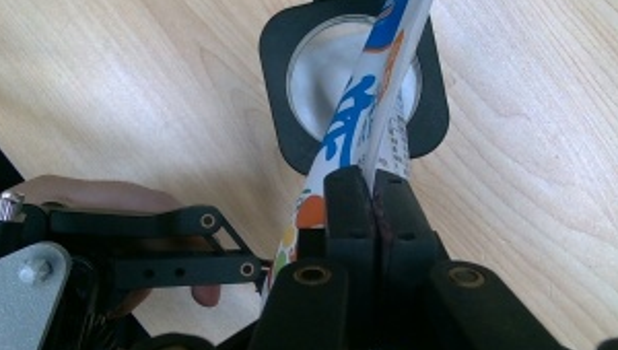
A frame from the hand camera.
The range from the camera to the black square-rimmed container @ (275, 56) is 19.1 centimetres.
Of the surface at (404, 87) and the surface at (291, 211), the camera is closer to the surface at (404, 87).
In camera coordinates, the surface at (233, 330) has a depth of 28.1 centimetres.
